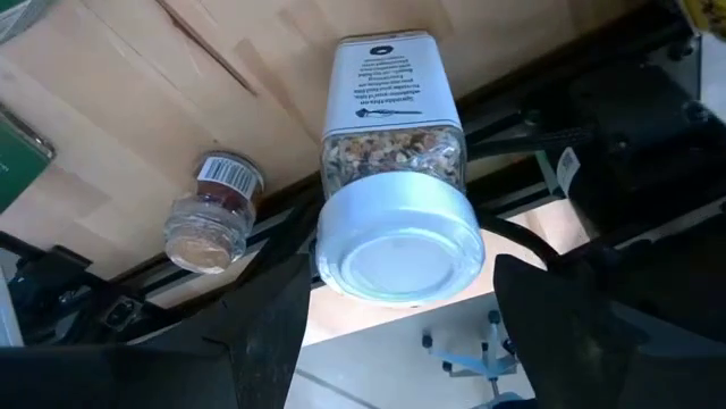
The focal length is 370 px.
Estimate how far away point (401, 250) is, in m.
0.096
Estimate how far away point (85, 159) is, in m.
0.208
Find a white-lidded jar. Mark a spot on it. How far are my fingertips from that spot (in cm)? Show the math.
Where the fingertips would meet: pixel (405, 268), depth ~ 10.9 cm
White-lidded jar: pixel (399, 251), depth ~ 9.6 cm
Forward = object depth - fingertip depth = 9.6 - 10.9 = -1.3 cm
Right of the fingertips ~ -0.3 cm
Down from the fingertips ~ -0.7 cm
Total distance = sqrt(forward**2 + right**2 + down**2) = sqrt((-1.3)**2 + (-0.3)**2 + (-0.7)**2) = 1.5 cm
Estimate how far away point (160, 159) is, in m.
0.208
